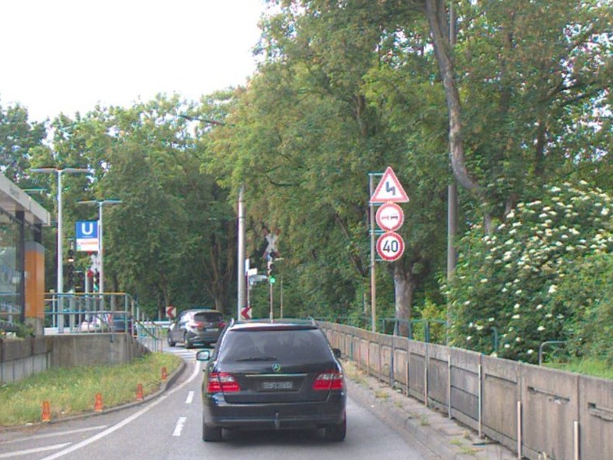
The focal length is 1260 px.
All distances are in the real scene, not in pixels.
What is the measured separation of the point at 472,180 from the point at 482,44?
3541 millimetres

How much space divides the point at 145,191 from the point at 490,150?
41.1 meters

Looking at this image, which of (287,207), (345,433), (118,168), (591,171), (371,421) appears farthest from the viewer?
(118,168)

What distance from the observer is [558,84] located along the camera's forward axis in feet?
89.9

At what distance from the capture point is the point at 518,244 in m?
26.9

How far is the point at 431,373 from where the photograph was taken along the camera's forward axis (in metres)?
18.5

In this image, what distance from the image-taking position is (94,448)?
14.7 m

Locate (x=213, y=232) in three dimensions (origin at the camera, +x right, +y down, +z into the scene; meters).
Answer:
(-5.75, 0.17, 77.62)

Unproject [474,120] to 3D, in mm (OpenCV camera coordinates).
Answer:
(3701, -2285, 28074)

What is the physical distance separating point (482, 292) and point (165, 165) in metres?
46.4

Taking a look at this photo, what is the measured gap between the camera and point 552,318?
2640 centimetres

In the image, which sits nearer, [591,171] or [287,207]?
[591,171]

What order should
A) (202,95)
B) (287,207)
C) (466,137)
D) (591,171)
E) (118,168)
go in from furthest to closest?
(202,95) → (118,168) → (287,207) → (591,171) → (466,137)

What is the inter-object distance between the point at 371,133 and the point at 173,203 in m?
30.7

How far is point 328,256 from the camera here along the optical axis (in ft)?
188

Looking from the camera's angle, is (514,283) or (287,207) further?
(287,207)

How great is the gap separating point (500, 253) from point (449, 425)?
40.0ft

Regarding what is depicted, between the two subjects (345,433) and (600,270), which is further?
(600,270)

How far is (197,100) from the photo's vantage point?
7790cm

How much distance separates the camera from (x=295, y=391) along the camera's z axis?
14354 mm

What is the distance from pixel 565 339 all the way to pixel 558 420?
15.9 metres

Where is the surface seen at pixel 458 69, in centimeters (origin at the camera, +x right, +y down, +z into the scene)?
(332, -334, 2798)

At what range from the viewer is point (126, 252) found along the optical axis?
6705cm
